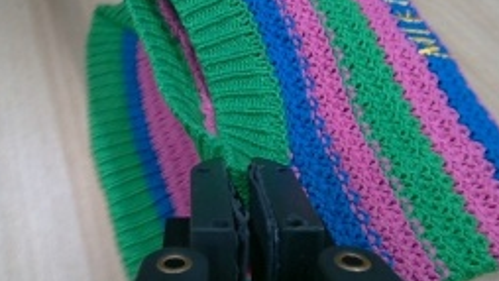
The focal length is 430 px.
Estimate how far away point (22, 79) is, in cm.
18.8
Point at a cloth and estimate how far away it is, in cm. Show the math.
Position in the image: (270, 56)
Endpoints: (91, 110), (484, 110)
Size in pixels = 484 - 91 = 393 px
Physical size ≈ 13.9 cm
Depth = focal length × physical size / size in pixels = 430 × 13.9 / 393 = 15.2 cm
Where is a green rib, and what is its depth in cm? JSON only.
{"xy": [448, 224], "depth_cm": 10.9}
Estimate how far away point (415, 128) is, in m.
0.122
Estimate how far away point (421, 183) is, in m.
0.114
